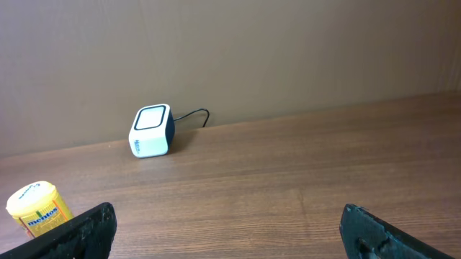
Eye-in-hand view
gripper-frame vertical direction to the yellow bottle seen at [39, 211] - Down.
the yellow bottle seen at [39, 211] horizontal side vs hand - Left.
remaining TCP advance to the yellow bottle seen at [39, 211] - 7in.
